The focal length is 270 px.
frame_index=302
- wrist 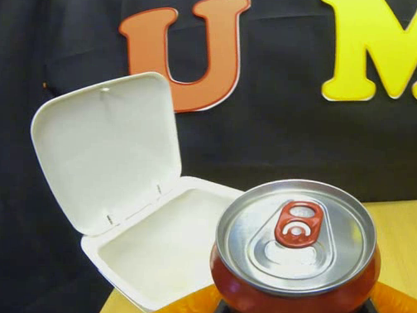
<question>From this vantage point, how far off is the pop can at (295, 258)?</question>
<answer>8.3 cm</answer>
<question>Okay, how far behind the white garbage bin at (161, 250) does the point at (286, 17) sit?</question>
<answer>7.3 cm</answer>
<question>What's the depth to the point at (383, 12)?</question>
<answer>35.5 cm</answer>
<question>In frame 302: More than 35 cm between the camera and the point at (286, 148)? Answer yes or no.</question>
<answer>yes</answer>
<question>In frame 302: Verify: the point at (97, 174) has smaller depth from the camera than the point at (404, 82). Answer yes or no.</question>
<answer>yes</answer>
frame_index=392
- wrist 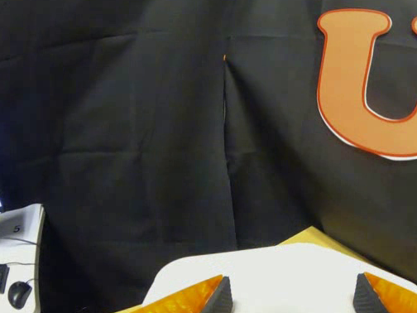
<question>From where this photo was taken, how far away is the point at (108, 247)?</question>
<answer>80.6 cm</answer>
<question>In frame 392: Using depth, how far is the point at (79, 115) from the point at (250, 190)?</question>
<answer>52.8 cm</answer>
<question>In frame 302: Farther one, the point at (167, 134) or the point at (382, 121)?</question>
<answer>the point at (382, 121)</answer>
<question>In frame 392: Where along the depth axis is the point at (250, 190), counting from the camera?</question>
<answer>70.1 cm</answer>
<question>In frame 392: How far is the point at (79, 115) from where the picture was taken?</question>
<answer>65.5 cm</answer>
